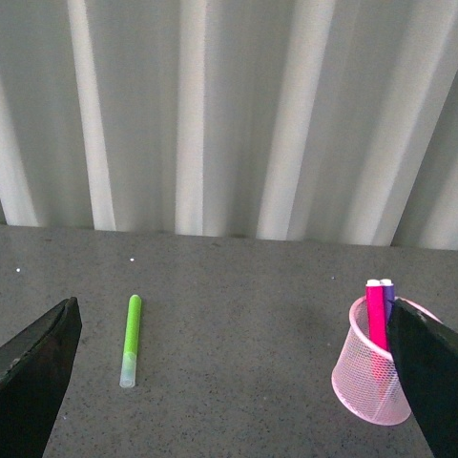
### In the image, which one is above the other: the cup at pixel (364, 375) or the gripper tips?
the gripper tips

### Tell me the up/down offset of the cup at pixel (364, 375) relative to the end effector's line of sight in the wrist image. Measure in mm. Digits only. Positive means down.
+226

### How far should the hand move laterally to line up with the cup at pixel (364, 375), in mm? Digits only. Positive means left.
-152

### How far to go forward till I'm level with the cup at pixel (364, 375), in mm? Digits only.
167

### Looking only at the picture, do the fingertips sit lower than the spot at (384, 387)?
no

